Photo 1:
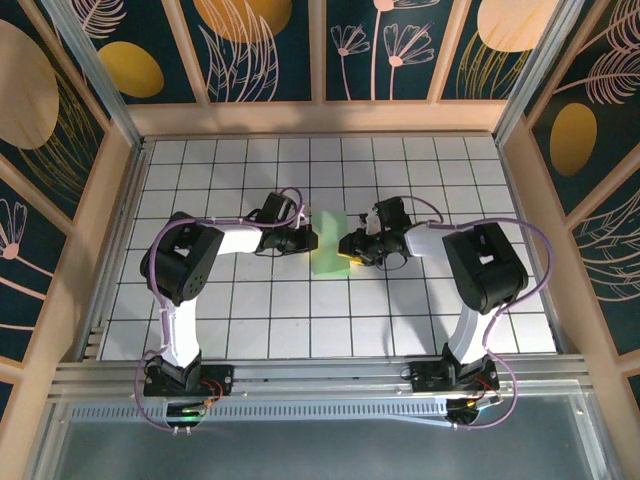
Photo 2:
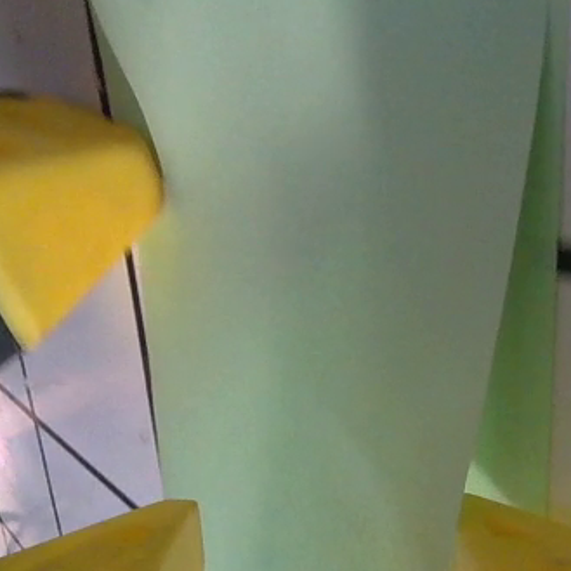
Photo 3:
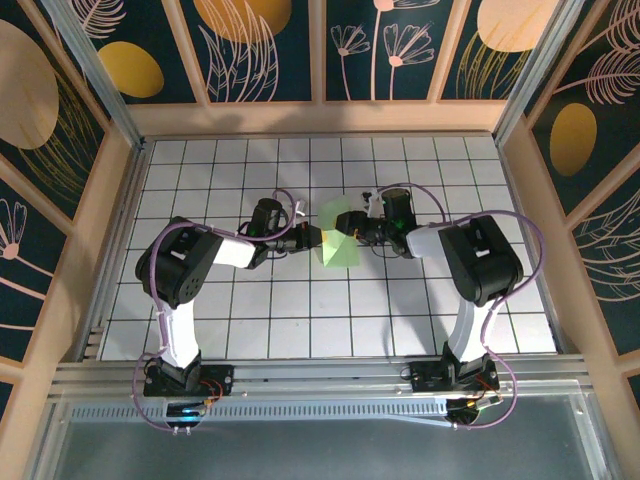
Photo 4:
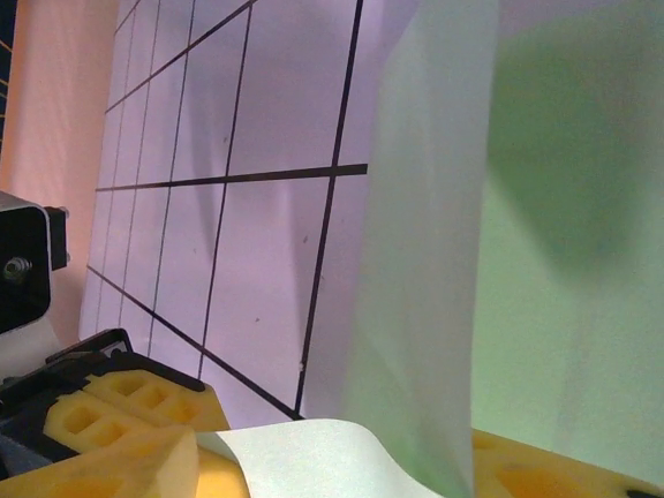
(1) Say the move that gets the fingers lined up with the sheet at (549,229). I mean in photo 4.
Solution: right 0.058 m, up 0.035 m
